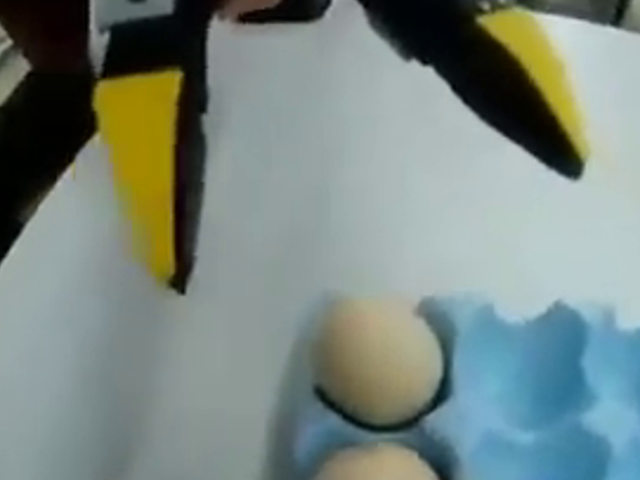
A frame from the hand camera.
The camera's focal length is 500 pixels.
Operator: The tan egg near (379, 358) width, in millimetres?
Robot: 40 mm
